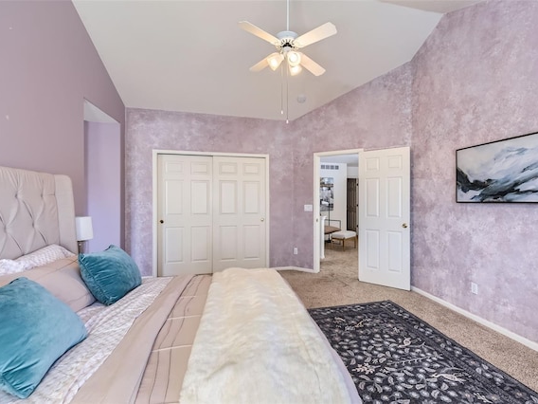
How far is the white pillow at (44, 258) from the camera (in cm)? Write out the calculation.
Opposite edges: (14, 260), (74, 254)
Real span ≈ 39.8 cm
Apparent span = √((74 − 14)² + (260 − 254)²) = 60 px
Focal length ≈ 260 px
Distance = focal length × real span / apparent span = 260 × 39.8 / 60 = 172.5 cm
